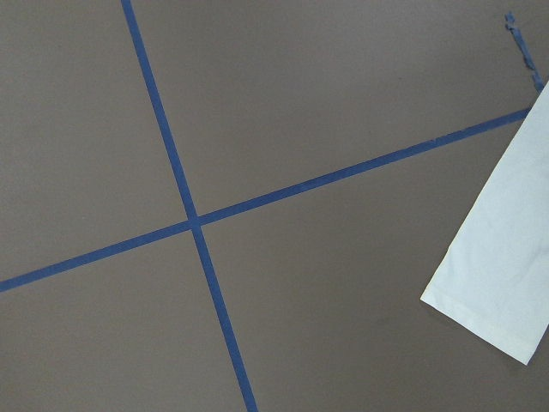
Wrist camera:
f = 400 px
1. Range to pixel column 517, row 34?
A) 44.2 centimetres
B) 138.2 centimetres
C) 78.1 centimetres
A
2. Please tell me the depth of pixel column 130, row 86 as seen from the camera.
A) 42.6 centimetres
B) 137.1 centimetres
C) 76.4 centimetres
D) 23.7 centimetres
A
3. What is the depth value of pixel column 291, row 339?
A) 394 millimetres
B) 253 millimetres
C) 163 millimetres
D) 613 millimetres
A
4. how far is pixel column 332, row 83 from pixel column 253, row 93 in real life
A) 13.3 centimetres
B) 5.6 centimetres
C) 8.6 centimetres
C
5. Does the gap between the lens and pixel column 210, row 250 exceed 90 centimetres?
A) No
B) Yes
A
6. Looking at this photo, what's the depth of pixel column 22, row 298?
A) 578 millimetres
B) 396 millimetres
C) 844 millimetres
B
